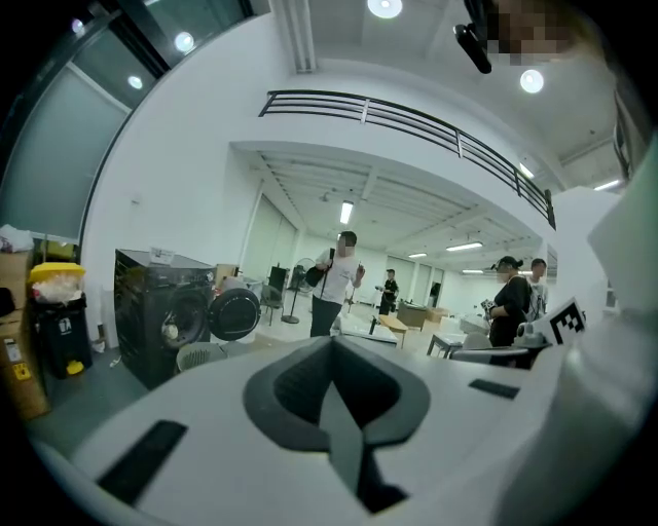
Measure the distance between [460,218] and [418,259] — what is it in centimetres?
274.3

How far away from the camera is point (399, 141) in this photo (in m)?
1.448

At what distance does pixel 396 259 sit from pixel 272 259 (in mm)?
3938

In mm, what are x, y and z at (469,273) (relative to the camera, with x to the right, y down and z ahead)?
(5355, 490, 4713)

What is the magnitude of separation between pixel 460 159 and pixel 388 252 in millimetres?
3665

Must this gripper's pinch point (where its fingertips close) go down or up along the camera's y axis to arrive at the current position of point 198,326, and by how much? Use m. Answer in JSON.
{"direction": "down", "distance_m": 0.439}

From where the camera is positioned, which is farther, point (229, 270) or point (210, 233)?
point (229, 270)

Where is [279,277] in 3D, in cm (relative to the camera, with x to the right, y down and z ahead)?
(-121.3, 41.3, 366.0)

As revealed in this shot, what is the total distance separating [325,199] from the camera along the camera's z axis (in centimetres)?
272.7

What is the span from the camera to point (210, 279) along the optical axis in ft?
3.184

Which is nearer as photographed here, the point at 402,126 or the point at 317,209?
the point at 402,126

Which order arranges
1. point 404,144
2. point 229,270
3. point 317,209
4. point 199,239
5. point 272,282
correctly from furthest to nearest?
point 317,209 → point 272,282 → point 229,270 → point 199,239 → point 404,144

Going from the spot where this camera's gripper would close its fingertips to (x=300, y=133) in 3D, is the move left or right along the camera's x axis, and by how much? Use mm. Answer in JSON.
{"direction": "left", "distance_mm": 341}

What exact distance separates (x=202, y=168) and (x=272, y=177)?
1.685m

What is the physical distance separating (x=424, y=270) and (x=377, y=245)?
75.37 inches

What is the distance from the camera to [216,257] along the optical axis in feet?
6.570

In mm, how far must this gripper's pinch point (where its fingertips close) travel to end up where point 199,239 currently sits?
2252

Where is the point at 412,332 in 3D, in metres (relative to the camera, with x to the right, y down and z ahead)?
(2.320, 1.982, 3.765)

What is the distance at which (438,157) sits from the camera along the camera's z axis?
1425 mm

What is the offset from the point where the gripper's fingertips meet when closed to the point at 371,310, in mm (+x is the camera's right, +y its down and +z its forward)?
(1261, 1431, 4289)

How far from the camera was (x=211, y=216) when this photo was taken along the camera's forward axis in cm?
171.4

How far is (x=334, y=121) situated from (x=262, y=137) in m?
0.904

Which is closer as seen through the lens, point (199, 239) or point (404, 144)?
point (404, 144)

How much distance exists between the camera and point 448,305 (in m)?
4.656

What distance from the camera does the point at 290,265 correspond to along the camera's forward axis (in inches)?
196.64

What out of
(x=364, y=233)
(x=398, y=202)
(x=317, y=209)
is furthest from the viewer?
(x=364, y=233)

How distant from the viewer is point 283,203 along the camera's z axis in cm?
390.8
